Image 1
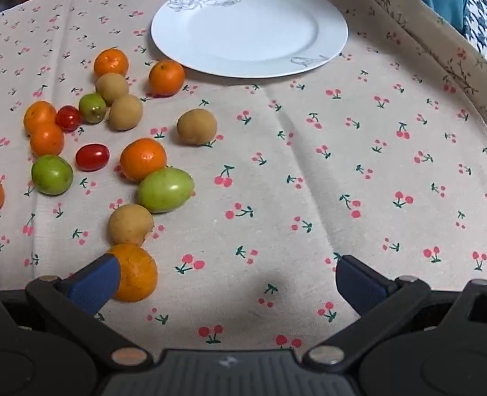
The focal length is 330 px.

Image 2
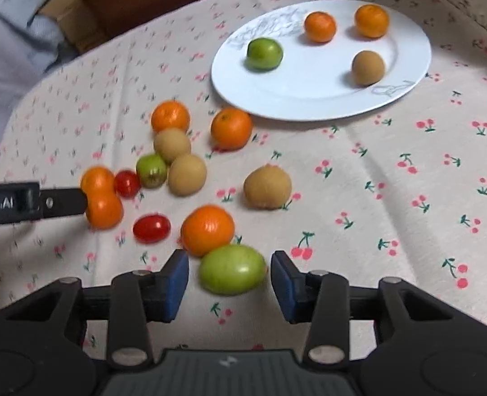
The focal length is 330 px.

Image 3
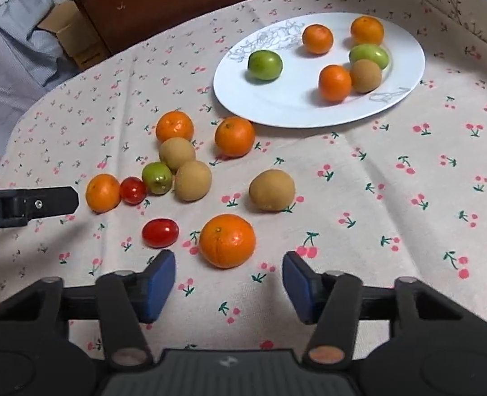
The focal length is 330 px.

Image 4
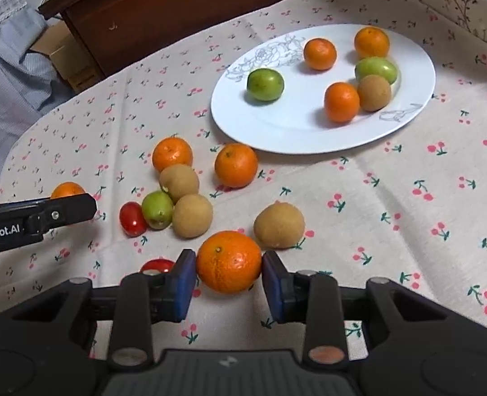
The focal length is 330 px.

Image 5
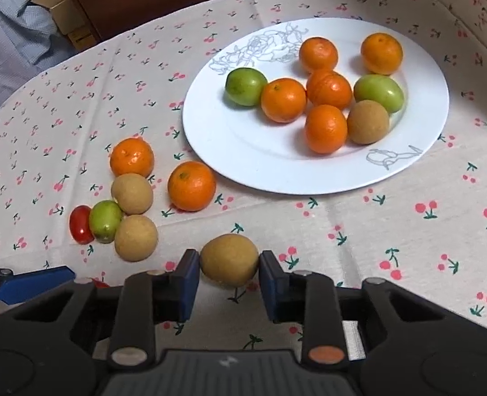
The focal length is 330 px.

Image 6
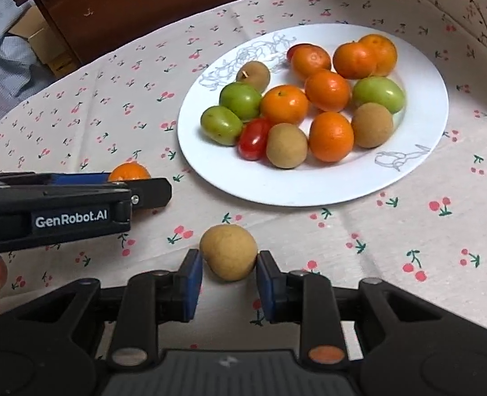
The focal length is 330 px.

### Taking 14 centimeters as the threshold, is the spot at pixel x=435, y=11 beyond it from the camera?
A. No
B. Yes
B. Yes

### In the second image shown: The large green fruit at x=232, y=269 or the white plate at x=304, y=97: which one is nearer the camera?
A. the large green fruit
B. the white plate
A. the large green fruit

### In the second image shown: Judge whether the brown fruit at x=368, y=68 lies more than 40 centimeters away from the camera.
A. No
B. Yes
A. No

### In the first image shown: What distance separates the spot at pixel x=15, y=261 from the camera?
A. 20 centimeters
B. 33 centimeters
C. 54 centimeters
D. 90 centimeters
A. 20 centimeters

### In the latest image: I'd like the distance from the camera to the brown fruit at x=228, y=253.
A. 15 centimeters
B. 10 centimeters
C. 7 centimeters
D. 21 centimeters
A. 15 centimeters

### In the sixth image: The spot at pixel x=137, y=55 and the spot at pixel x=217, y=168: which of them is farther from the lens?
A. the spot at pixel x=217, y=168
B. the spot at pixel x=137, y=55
B. the spot at pixel x=137, y=55

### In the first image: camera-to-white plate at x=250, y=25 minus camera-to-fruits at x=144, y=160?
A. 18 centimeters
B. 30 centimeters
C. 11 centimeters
C. 11 centimeters

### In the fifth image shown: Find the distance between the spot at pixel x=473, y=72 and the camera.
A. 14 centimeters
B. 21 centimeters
B. 21 centimeters

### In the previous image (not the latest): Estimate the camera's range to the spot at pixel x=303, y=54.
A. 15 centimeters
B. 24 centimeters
B. 24 centimeters

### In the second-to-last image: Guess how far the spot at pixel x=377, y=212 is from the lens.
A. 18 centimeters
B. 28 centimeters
A. 18 centimeters

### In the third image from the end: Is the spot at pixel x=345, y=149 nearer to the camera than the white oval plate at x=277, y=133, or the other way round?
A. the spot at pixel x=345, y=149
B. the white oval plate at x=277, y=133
A. the spot at pixel x=345, y=149

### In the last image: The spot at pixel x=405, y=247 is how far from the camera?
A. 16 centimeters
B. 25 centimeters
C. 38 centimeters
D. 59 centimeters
A. 16 centimeters

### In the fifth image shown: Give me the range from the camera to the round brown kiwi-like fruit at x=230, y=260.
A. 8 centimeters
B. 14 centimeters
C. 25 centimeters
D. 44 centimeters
B. 14 centimeters

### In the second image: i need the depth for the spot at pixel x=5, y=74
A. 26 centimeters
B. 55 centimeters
B. 55 centimeters

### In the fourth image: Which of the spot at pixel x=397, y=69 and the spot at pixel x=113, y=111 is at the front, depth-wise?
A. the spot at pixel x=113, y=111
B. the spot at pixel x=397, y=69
B. the spot at pixel x=397, y=69

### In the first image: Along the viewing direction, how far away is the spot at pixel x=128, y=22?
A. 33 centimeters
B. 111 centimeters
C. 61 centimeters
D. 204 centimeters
A. 33 centimeters

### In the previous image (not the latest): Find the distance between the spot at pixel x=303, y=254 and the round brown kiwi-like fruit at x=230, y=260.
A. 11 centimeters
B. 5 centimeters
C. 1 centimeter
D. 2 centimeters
B. 5 centimeters

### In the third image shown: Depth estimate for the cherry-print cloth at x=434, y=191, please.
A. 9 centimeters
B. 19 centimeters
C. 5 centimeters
B. 19 centimeters

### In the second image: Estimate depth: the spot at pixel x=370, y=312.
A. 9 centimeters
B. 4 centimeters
A. 9 centimeters

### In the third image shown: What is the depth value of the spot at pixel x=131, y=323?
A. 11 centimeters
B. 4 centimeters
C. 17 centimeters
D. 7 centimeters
D. 7 centimeters

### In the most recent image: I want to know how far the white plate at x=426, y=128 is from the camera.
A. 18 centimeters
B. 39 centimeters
A. 18 centimeters

